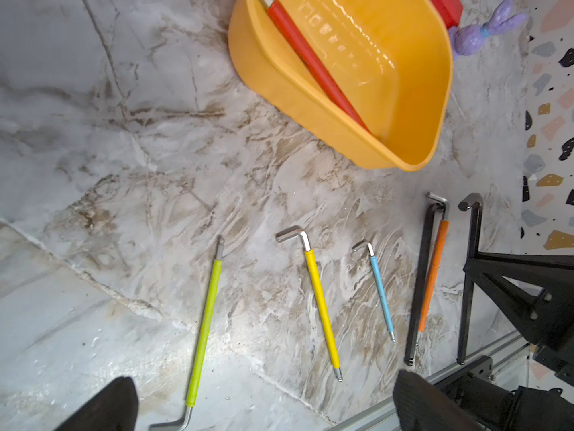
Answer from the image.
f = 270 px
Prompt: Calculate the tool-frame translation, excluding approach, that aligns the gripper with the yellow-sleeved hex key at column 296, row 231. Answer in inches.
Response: Right: 1.2 inches; down: 1.4 inches

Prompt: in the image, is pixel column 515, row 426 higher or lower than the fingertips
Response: Lower

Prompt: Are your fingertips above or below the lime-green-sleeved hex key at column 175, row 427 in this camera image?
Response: Above

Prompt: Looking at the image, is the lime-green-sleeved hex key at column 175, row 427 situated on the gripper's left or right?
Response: Left

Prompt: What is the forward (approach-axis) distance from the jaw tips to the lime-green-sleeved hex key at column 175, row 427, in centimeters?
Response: Around 7.7 centimeters

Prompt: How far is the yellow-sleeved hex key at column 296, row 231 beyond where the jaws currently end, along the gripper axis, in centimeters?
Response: Around 19.0 centimeters

